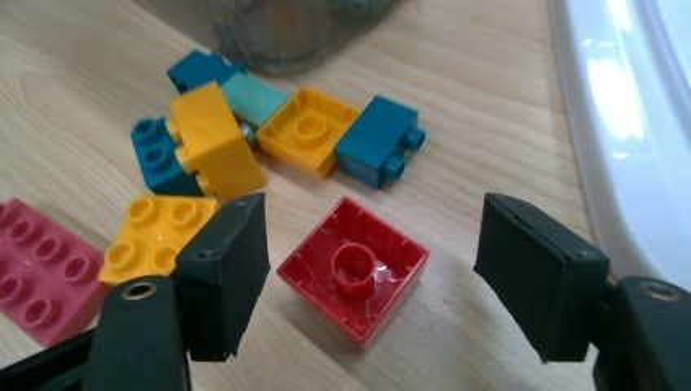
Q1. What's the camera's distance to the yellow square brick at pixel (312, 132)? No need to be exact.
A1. I'd estimate 6 in.

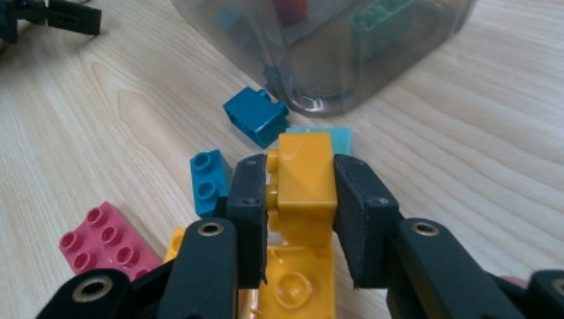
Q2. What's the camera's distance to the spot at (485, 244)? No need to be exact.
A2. I'd estimate 5 in.

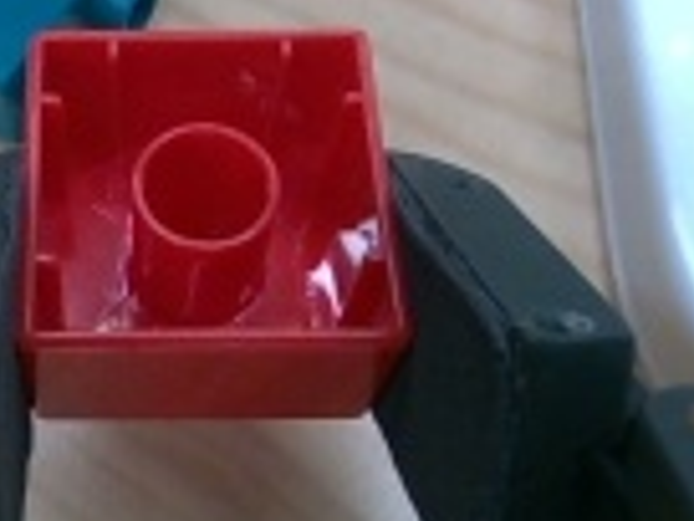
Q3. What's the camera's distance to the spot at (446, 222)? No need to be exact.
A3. I'd estimate 4 in.

